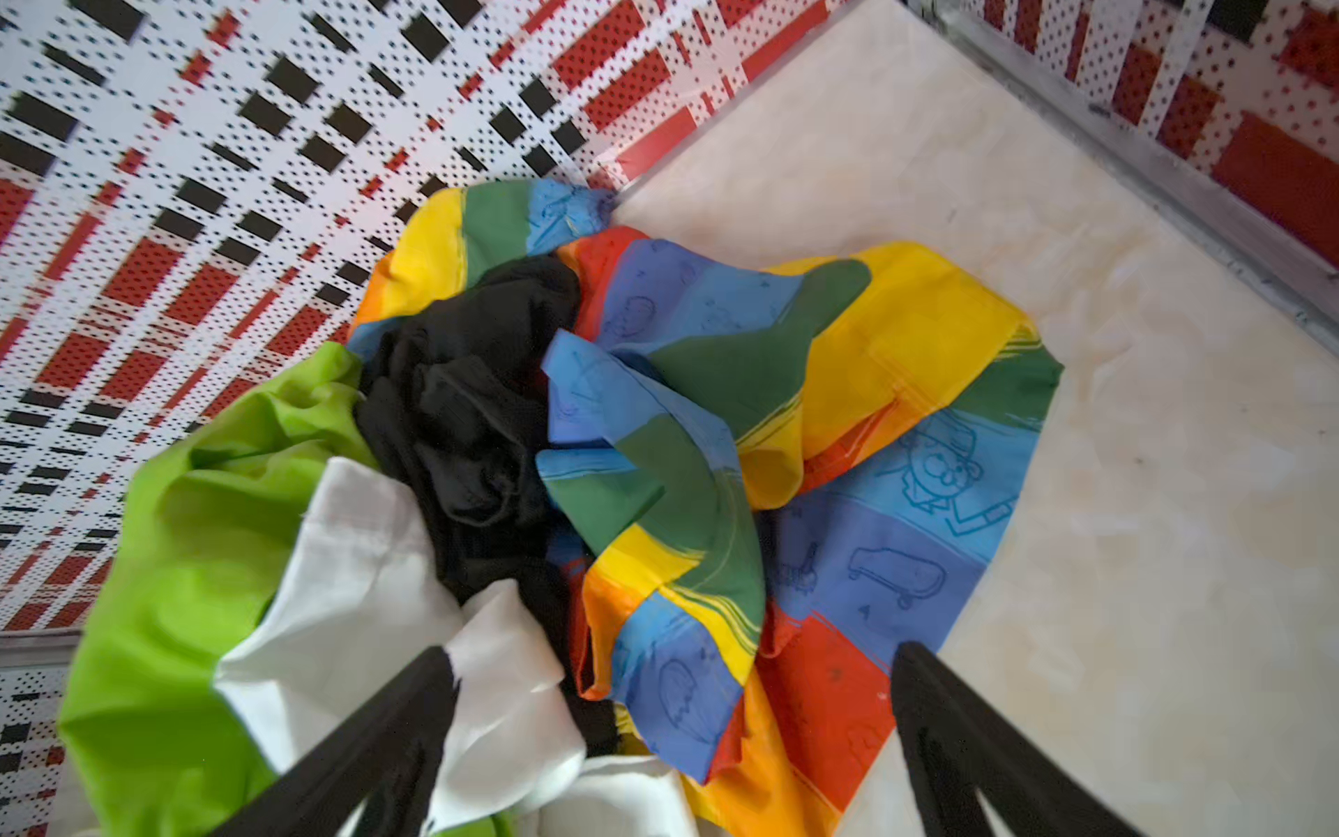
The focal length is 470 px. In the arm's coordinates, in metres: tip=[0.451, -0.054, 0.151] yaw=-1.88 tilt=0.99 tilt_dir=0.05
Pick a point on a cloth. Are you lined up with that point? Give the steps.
Cloth: at (360, 608)
Spot straight below the gripper: (818, 655)
Error right in the picture ≈ -0.143 m
Error up in the picture ≈ 0.018 m
Picture right, in the arm's axes = (cos(yaw), sin(yaw)) = (cos(-1.88), sin(-1.88)) = (-0.304, -0.953)
Picture up, in the arm's axes = (-sin(yaw), cos(yaw)) = (0.953, -0.304)
Move = error right × picture right + error up × picture up = -0.143 × (-0.304, -0.953) + 0.018 × (0.953, -0.304) = (0.061, 0.131) m
New position = tip + move = (0.451, -0.054) + (0.061, 0.131) = (0.512, 0.077) m
Distance to move = √(0.061² + 0.131²) = 0.145 m
Lined up (within 0.02 m)? 0.145 ≥ 0.02, so no
